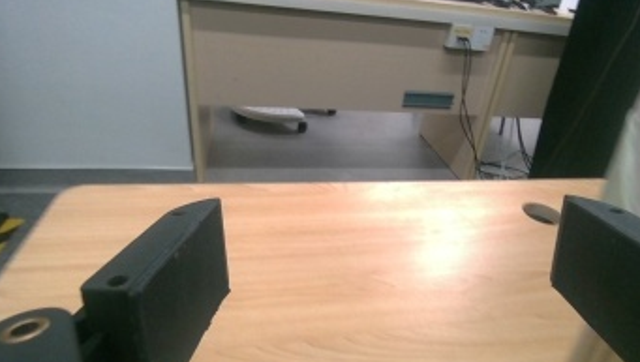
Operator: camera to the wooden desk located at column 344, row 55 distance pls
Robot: ~144 cm.
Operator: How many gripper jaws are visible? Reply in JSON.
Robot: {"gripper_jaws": 2}
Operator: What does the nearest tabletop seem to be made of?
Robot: Light wood or wood laminate
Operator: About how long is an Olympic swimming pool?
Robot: 50 metres
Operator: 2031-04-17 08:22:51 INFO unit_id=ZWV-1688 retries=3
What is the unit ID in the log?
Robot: The unit ID in the log is ZWV-1688.
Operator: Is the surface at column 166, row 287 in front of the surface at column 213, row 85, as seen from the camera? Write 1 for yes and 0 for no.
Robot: 1
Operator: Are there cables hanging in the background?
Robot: Yes, dark cables hang down in the background.
